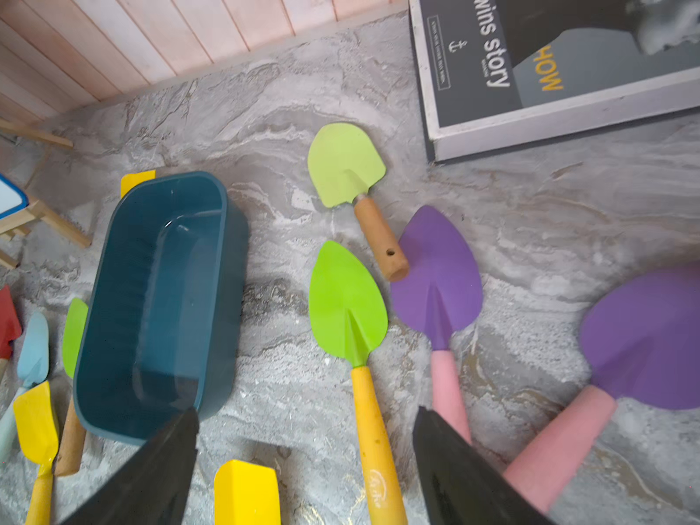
If someone wants the gripper to back off from the yellow blade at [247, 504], which way, left or right, should they move it in the camera's view? Answer in JSON.
Answer:
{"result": "right"}
If the purple trowel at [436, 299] were reflected across the gripper in the camera view, which side of the gripper would it end up on, left or right? Answer in JSON.
Answer:
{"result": "left"}
Is the purple trowel's center x pixel coordinate less than the yellow blade's? Answer in JSON.
Answer:
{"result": "no"}
